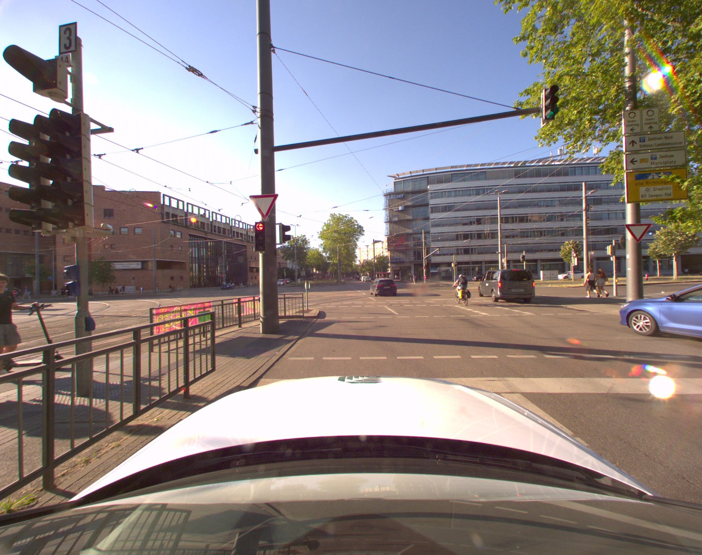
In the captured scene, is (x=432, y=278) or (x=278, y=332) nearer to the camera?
(x=278, y=332)

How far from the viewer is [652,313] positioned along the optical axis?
21.1 ft

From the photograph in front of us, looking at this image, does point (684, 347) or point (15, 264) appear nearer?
point (684, 347)

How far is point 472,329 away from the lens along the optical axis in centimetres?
752

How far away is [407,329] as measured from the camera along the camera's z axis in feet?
25.1

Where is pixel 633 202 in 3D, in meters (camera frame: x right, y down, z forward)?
(10.66, -2.79, 10.07)

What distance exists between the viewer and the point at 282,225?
25.0ft

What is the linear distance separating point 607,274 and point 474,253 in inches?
1760

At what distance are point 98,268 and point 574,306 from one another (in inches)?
2581

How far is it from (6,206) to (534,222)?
105010mm

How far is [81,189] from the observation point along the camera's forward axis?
312 cm

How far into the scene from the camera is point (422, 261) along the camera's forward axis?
62109 mm

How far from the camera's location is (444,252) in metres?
59.5

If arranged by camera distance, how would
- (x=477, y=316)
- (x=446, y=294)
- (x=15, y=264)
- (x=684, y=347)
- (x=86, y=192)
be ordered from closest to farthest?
(x=86, y=192), (x=684, y=347), (x=477, y=316), (x=446, y=294), (x=15, y=264)

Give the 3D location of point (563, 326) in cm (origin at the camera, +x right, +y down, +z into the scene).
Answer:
(625, 150, 792)

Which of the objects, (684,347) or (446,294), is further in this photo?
(446,294)

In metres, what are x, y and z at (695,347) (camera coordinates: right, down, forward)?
(7.10, 1.46, 5.49)

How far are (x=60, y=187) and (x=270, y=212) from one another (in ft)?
15.0

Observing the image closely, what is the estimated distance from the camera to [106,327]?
32.5ft

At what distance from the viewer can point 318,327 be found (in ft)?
27.1

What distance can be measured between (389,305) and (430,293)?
335 inches

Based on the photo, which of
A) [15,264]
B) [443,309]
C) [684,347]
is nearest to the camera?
[684,347]

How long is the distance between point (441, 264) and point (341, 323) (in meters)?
56.8
